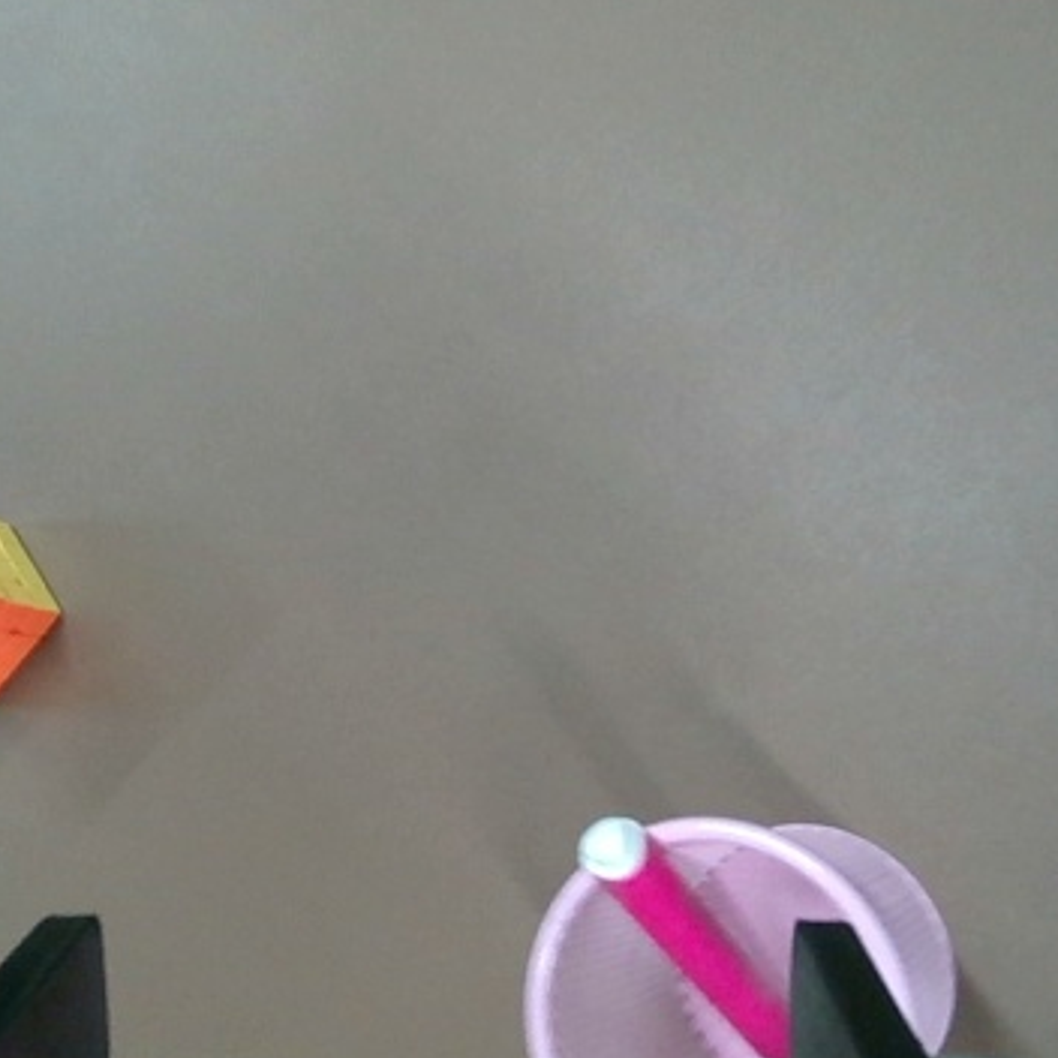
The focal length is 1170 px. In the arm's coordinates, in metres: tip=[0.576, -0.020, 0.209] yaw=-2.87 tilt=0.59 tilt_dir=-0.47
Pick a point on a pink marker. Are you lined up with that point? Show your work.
Pink marker: pixel (623, 855)
Going straight down, the gripper lands at: (728, 951)
Error right in the picture ≈ -0.012 m
Error up in the picture ≈ 0.022 m
Picture right, in the arm's axes = (cos(yaw), sin(yaw)) = (cos(-2.87), sin(-2.87)) = (-0.963, -0.268)
Picture up, in the arm's axes = (-sin(yaw), cos(yaw)) = (0.268, -0.963)
Move = error right × picture right + error up × picture up = -0.012 × (-0.963, -0.268) + 0.022 × (0.268, -0.963) = (0.017, -0.018) m
Goal = tip + move = (0.576, -0.020) + (0.017, -0.018) = (0.593, -0.038) m
Distance to move = √(0.017² + (-0.018)²) = 0.025 m
Lined up (within 0.02 m)? 0.025 ≥ 0.02, so no
